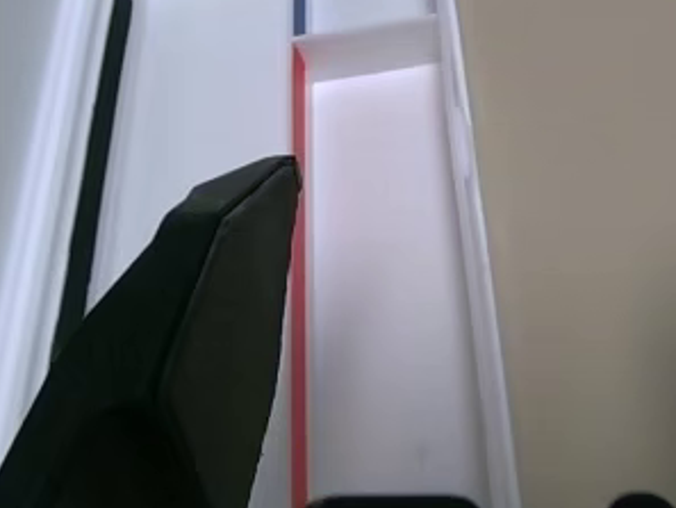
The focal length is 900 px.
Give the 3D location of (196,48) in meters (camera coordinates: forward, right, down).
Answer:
(0.227, -0.035, -0.051)

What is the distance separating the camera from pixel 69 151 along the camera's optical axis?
0.685ft

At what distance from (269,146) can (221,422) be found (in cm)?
11.7

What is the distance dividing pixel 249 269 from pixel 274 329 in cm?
1.1

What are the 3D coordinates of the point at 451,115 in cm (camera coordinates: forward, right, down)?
(19.4, 2.5, -3.1)

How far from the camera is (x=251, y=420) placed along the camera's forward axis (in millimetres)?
106

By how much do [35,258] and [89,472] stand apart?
0.122 meters

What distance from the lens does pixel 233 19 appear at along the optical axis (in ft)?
0.749

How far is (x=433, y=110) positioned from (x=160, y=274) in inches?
4.63

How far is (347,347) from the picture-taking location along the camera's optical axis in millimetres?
179

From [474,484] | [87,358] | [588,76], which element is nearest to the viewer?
[87,358]

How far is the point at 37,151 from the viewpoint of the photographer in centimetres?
20.7

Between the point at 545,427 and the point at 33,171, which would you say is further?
the point at 33,171

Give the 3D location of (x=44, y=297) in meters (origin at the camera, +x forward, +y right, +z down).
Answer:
(0.192, -0.057, 0.008)

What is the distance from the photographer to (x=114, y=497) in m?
0.084

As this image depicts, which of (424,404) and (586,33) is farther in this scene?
(586,33)

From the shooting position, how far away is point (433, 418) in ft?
0.555

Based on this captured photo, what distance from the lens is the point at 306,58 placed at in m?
0.214

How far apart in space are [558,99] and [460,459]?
0.084m

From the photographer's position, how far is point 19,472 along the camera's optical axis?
7.9cm

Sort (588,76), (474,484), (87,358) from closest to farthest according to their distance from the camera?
1. (87,358)
2. (474,484)
3. (588,76)

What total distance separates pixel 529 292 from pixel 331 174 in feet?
0.170

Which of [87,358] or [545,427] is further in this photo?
[545,427]
